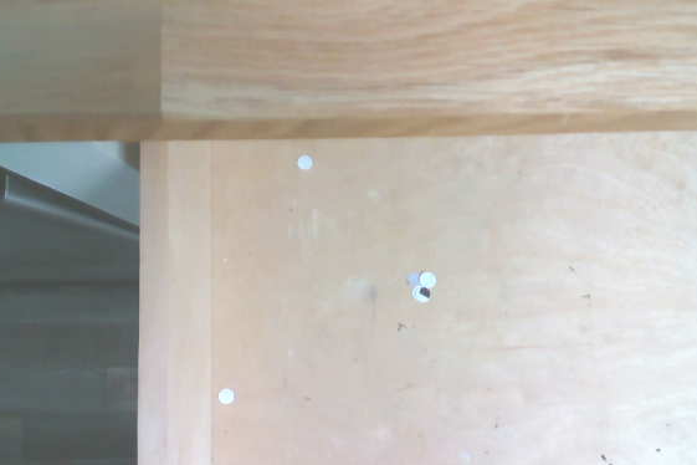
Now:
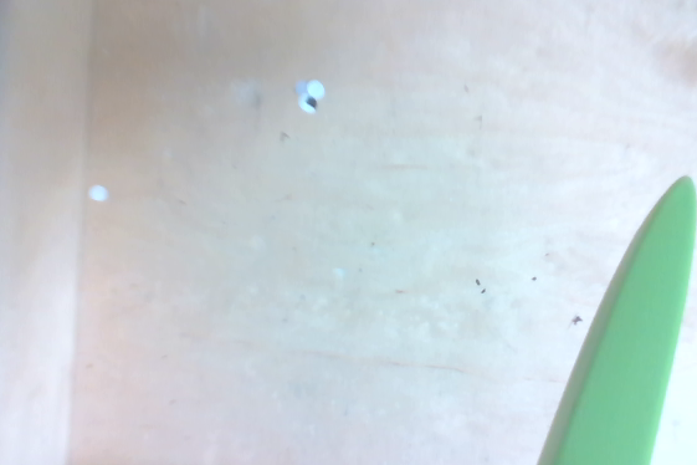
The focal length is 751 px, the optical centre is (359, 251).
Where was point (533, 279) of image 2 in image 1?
[657, 450]
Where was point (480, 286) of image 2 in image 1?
[606, 461]
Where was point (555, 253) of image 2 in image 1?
[676, 422]
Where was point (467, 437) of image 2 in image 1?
out of view
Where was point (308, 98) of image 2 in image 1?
[421, 289]
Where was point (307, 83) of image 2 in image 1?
[419, 275]
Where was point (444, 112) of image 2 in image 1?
[552, 293]
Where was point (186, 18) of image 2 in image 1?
[301, 223]
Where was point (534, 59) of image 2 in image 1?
[634, 237]
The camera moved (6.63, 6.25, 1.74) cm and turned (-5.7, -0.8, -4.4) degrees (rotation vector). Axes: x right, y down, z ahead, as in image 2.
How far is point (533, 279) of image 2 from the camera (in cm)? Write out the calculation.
Match in image 1: (657, 450)
Lens distortion: small
Without the rotation = (657, 450) rotated by (5.7, 0.8, 4.4) degrees = (649, 395)
Shift in x = 649 − 533 = 116 px
Pixels from centre = 649 − 359 = 290 px
Depth = (focal length × move right − pixels from centre × move ahead) ÷ shift = (751 × 6.63 − 290 × 1.74) ÷ 116 = (4979.13 − 504.6) ÷ 116 = 4474.53 ÷ 116 = 38.6 cm
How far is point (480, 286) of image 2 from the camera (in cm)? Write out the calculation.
Match in image 1: (606, 461)
Lens distortion: small
Without the rotation = (606, 461) rotated by (5.7, 0.8, 4.4) degrees = (598, 401)
Shift in x = 598 − 480 = 118 px
Pixels from centre = 598 − 359 = 239 px
Depth = (focal length × move right − pixels from centre × move ahead) ÷ shift = (751 × 6.63 − 239 × 1.74) ÷ 118 = (4979.13 − 415.86) ÷ 118 = 4563.27 ÷ 118 = 38.7 cm
